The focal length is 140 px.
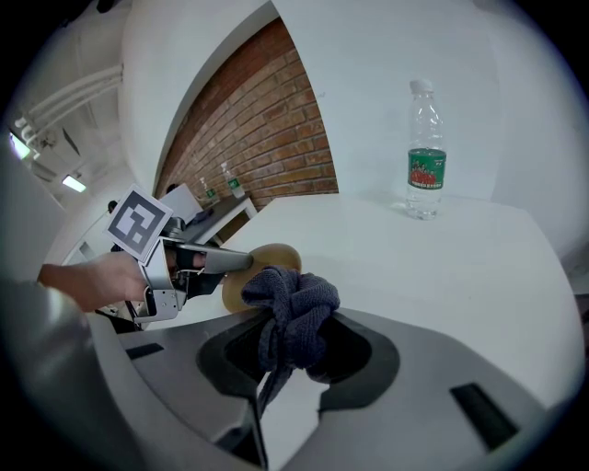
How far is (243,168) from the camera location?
28.99 inches

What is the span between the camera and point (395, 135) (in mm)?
217

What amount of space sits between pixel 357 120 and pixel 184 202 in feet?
3.338

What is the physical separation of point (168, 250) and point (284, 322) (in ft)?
0.503

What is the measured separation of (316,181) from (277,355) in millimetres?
619

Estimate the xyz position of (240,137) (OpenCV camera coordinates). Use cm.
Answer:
(-29.3, -50.6, 60.1)

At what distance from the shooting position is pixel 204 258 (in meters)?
0.151

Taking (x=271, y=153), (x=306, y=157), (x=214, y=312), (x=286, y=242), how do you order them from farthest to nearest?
(x=271, y=153) > (x=306, y=157) > (x=286, y=242) > (x=214, y=312)

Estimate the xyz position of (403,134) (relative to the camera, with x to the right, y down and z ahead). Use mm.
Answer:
(219, -208, 206)

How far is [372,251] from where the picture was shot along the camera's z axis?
0.199 m

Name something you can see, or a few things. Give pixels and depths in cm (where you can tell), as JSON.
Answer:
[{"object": "bowl", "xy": [262, 269]}, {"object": "bunched dark blue cloth", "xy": [293, 309], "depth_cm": 8.3}, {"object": "water bottle", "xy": [425, 165]}]

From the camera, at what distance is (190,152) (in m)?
0.859

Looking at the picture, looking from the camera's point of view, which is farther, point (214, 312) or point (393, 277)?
point (214, 312)

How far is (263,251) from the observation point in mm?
214

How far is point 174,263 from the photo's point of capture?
131mm

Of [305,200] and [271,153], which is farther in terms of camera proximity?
[271,153]

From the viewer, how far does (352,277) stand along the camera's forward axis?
0.180 meters

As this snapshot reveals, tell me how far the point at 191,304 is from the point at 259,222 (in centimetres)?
27.6
